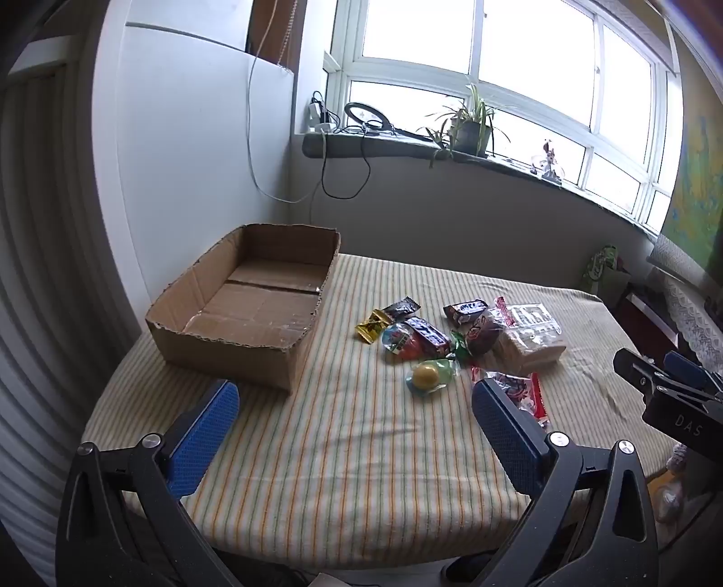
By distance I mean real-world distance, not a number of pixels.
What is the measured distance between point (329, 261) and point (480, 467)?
1.149 feet

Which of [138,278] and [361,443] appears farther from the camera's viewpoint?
[138,278]

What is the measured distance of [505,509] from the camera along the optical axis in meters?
0.155

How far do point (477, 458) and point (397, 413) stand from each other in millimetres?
86

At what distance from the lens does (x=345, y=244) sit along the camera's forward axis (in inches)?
34.14

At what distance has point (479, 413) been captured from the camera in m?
0.096

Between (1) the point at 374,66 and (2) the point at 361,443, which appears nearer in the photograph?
(2) the point at 361,443

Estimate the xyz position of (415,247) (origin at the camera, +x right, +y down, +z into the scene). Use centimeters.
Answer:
(18.7, -16.5, 84.8)

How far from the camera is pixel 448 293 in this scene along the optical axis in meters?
0.416

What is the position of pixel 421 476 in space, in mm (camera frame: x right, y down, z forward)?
(53, 142, 187)

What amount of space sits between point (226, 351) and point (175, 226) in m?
0.244

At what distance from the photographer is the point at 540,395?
234 mm

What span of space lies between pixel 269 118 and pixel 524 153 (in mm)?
1439

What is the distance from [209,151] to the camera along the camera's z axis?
0.362 meters

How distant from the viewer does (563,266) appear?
2.658 feet

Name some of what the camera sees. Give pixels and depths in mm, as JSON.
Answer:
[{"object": "box", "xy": [239, 315], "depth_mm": 322}]

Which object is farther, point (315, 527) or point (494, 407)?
point (315, 527)

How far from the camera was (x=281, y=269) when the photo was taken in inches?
16.43
